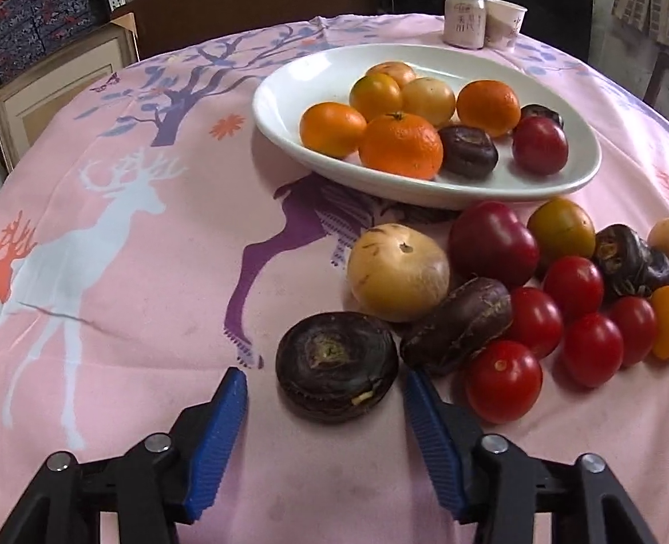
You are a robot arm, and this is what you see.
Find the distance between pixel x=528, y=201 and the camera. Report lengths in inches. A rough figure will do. Around 6 inches.
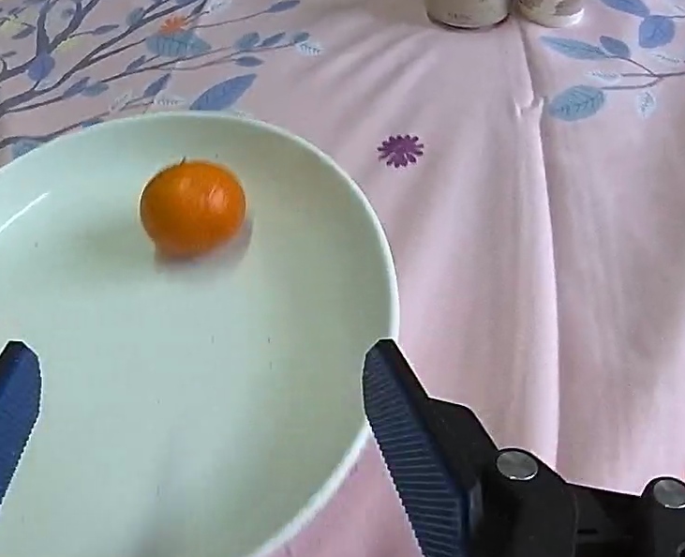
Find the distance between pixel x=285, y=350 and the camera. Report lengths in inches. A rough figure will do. Around 9 inches.
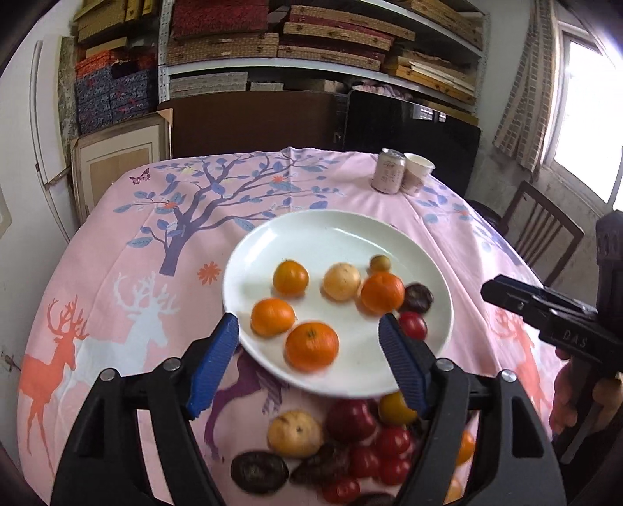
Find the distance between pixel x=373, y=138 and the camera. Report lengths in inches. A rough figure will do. Around 43 inches.
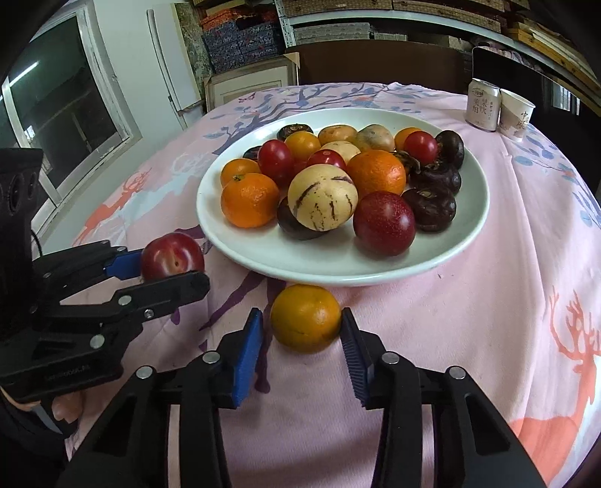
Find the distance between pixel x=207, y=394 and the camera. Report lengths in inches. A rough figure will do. Around 2 inches.
